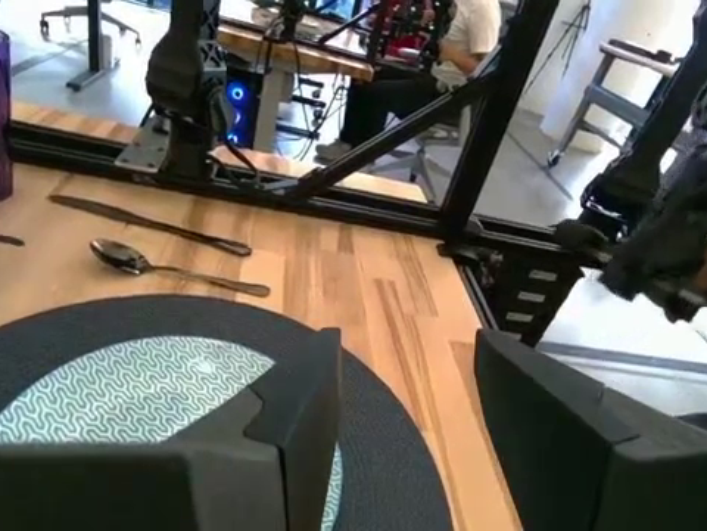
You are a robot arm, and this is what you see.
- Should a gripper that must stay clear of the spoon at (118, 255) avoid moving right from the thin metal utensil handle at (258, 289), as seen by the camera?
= no
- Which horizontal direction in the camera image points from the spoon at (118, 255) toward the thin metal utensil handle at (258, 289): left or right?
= right
